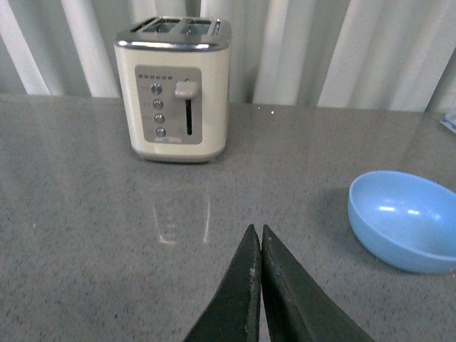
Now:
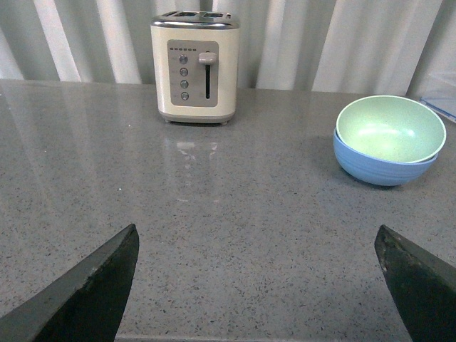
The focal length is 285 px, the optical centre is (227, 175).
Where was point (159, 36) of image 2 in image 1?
[124, 61]
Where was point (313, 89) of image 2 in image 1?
[319, 104]
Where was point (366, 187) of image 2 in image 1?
[391, 269]
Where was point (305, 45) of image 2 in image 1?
[310, 53]
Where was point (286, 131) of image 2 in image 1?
[287, 170]
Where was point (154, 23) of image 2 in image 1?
[119, 44]
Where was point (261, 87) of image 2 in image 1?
[258, 102]
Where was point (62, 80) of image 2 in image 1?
[28, 92]
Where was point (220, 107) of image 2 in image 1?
[206, 145]
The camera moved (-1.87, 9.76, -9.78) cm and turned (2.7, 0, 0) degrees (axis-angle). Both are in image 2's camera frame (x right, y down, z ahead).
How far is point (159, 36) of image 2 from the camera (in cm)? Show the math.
In image 1: (124, 61)
Lens distortion: small
Without the rotation = (124, 61) rotated by (-2.7, 0, 0) degrees = (126, 76)
Parallax in y = 76 - 36 = 40 px
Pixels from centre = 76 - 175 = -99 px
Depth = (focal length · move down - pixels from centre · move ahead) / parallax = (285 · 9.76 - (-99) · (-9.78)) / 40 = (2781.6 - 968.22) / 40 = 1813.38 / 40 = 45.3 cm
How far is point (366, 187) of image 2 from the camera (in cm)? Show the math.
In image 1: (391, 269)
Lens distortion: small
Without the rotation = (391, 269) rotated by (-2.7, 0, 0) degrees = (394, 284)
Parallax in y = 284 - 187 = 97 px
Pixels from centre = 284 - 175 = 109 px
Depth = (focal length · move down - pixels from centre · move ahead) / parallax = (285 · 9.76 - 109 · (-9.78)) / 97 = (2781.6 - (-1066.02)) / 97 = 3847.62 / 97 = 39.7 cm
